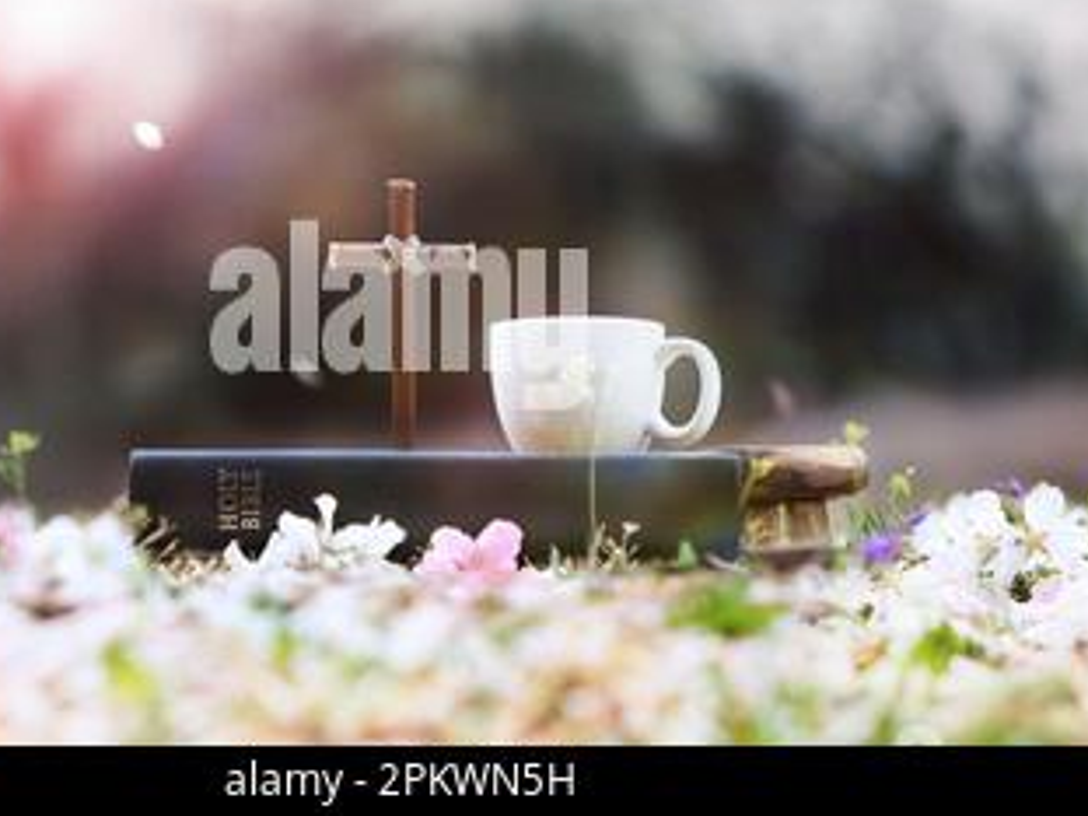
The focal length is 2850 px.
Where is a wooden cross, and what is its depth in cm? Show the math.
Location: (400, 264)
Edges: (400, 180), (404, 446)
Size in the image = sqrt((404 - 400)**2 + (446 - 180)**2) = 266 px
Physical size ~ 10.9 cm
Depth = focal length * physical size / size in the image = 2850 * 10.9 / 266 = 116.8 cm
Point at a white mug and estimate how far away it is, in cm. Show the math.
Location: (592, 383)
Edges: (491, 372), (718, 393)
Size in the image = sqrt((718 - 491)**2 + (393 - 372)**2) = 228 px
Physical size ~ 9.1 cm
Depth = focal length * physical size / size in the image = 2850 * 9.1 / 228 = 113.8 cm
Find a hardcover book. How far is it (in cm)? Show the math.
Location: (439, 492)
Edges: (131, 485), (739, 499)
Size in the image = sqrt((739 - 131)**2 + (499 - 485)**2) = 608 px
Physical size ~ 23.5 cm
Depth = focal length * physical size / size in the image = 2850 * 23.5 / 608 = 110.2 cm
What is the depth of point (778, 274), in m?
1.179
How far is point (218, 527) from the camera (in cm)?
110.9
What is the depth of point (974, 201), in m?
1.200
